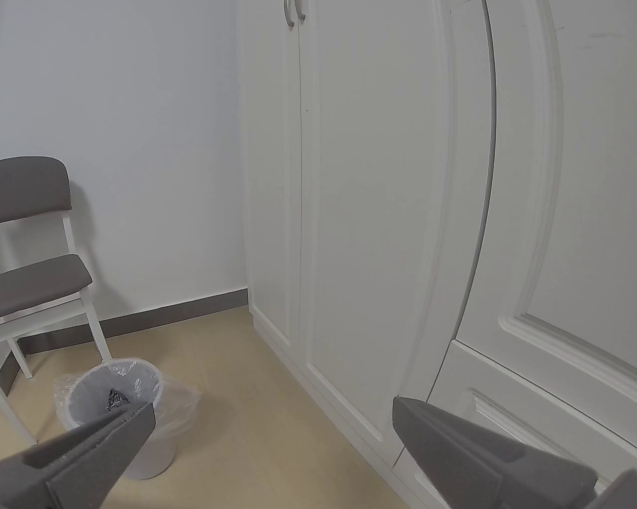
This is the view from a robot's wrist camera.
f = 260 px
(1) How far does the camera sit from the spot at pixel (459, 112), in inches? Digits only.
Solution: 11.3
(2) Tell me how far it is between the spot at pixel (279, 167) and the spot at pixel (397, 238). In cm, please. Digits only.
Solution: 39.4
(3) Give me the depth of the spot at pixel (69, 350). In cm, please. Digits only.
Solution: 74.5
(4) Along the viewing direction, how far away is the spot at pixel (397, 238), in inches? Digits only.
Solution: 16.0
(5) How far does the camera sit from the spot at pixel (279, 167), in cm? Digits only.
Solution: 66.0
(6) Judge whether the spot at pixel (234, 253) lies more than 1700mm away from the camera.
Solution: no
